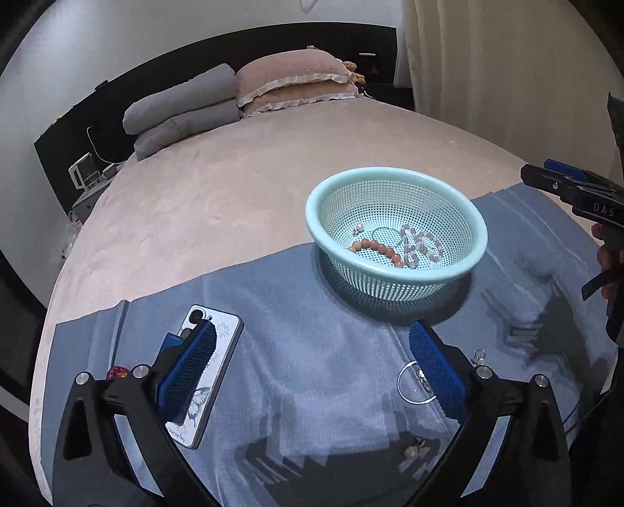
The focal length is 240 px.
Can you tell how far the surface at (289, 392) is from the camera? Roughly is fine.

20 cm

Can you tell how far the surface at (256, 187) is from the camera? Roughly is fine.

47 cm

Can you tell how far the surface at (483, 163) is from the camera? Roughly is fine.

48 cm

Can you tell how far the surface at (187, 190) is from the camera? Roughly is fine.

52 cm

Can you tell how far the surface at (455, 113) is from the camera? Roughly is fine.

112 cm

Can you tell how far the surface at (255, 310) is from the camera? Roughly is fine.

27 cm

